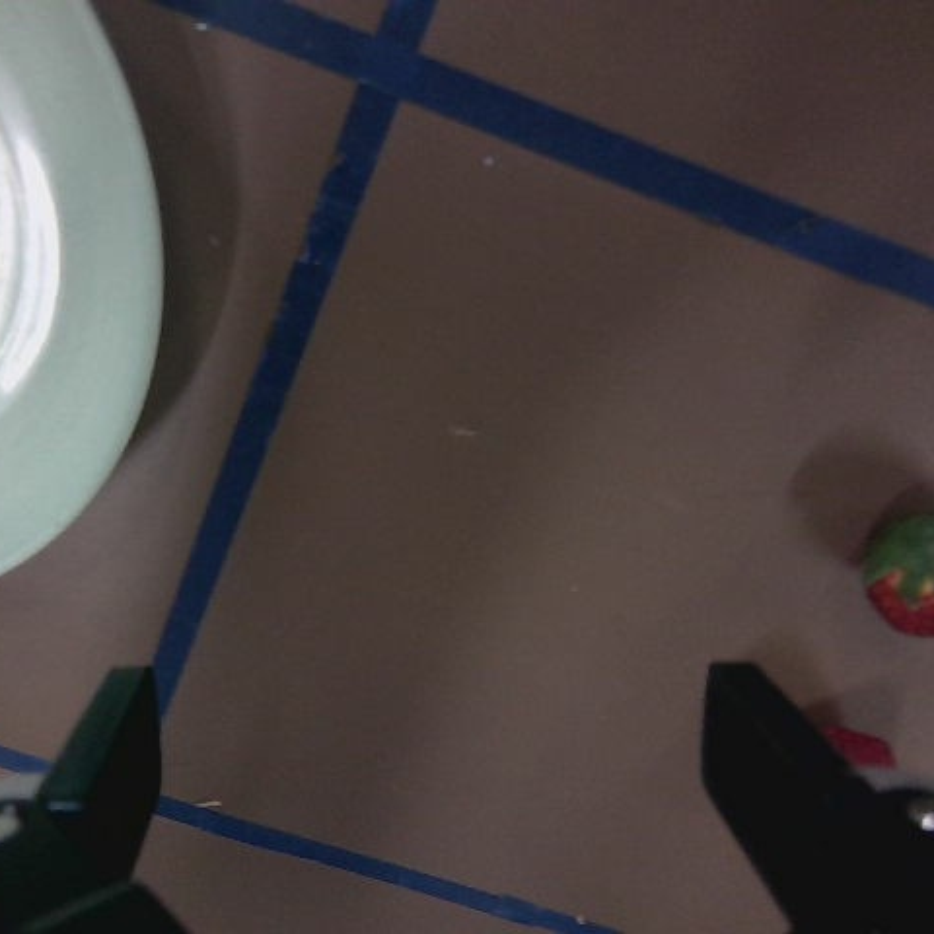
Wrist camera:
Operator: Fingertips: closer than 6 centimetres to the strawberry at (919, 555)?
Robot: No.
